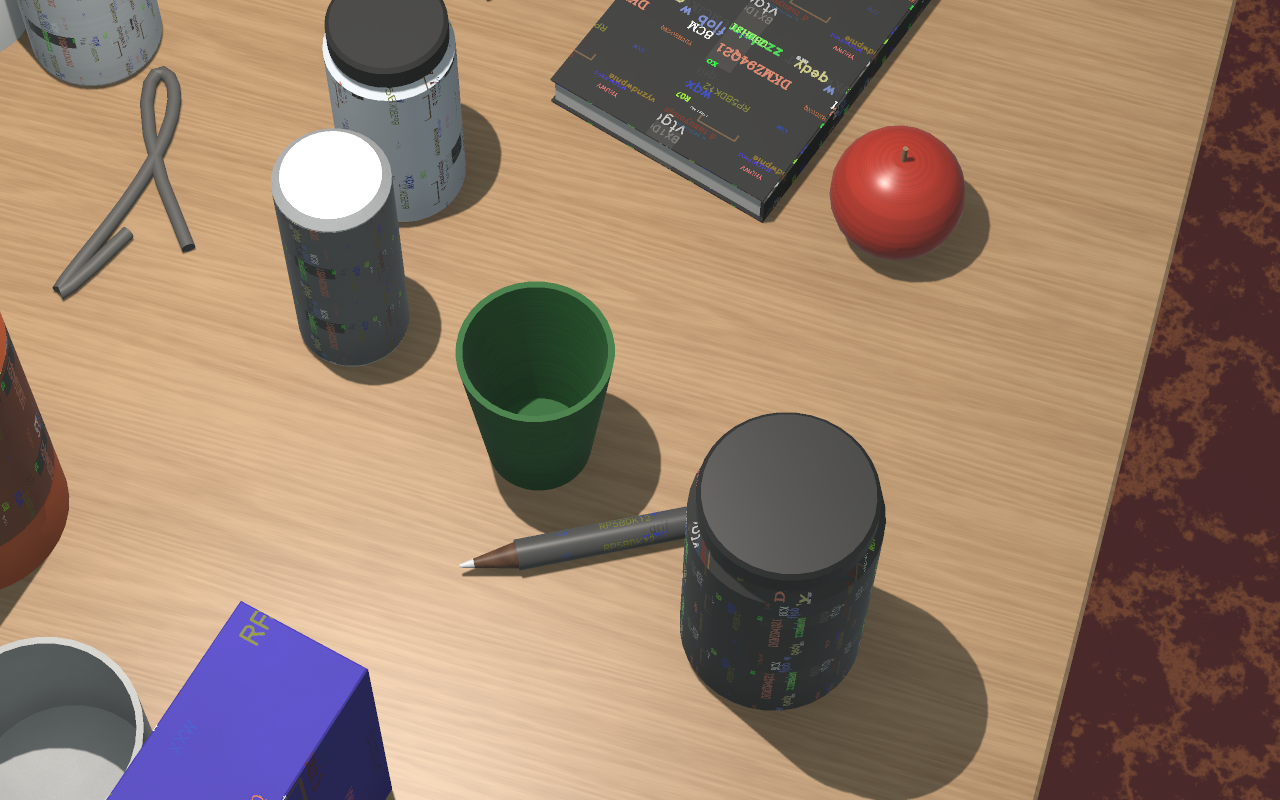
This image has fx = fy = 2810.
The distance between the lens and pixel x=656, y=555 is 1.30 metres.
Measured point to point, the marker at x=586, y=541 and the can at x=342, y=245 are 0.18 metres apart.
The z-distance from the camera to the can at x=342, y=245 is 1.23 metres.
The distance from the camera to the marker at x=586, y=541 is 1.28 metres.
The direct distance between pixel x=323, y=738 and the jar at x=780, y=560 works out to 0.20 metres.
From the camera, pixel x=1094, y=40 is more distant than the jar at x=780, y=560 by 0.29 metres.
